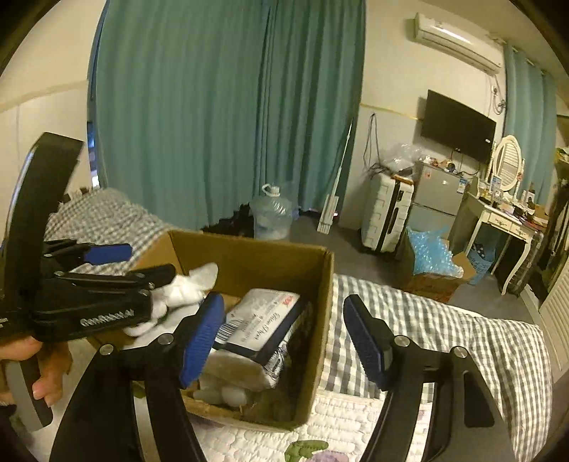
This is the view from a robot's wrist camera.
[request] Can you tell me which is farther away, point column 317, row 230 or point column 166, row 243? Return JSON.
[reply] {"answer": "point column 317, row 230"}
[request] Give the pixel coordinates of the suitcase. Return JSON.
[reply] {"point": [388, 213]}
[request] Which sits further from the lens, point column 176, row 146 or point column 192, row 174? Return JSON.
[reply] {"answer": "point column 192, row 174"}
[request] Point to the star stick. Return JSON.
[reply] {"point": null}
